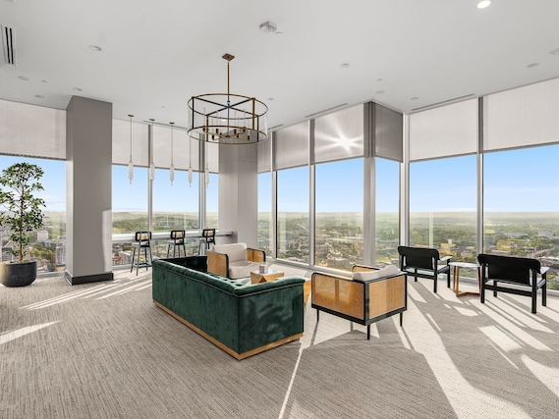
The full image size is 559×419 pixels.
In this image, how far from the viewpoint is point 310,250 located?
7.96 m

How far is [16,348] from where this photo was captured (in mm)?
3490

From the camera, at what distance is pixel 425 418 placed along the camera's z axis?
2272mm

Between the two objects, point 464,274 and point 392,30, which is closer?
point 392,30

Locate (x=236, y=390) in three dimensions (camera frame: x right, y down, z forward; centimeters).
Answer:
(-34, 143, 266)

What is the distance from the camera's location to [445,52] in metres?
4.48

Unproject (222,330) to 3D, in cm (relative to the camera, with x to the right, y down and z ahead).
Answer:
(-56, 119, 331)

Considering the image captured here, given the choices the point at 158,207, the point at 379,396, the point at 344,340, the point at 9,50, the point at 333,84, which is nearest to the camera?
the point at 379,396

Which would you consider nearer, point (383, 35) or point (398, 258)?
point (383, 35)

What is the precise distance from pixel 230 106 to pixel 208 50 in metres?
1.00

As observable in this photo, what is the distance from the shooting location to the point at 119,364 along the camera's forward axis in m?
3.12

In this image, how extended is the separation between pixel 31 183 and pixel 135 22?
4.08m

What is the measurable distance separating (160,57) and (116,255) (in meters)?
4.92

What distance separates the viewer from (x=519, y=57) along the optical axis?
4.55 m

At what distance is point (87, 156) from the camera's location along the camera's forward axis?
651cm

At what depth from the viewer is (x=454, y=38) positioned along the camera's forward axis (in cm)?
412

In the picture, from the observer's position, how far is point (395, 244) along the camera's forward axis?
7218mm

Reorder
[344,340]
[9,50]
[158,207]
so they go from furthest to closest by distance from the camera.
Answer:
[158,207] → [9,50] → [344,340]

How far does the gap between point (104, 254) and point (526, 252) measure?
7.77 m

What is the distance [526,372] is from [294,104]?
559 centimetres

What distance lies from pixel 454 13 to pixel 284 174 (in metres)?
5.64

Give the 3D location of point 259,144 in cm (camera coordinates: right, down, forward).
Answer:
(-55, -183, 948)
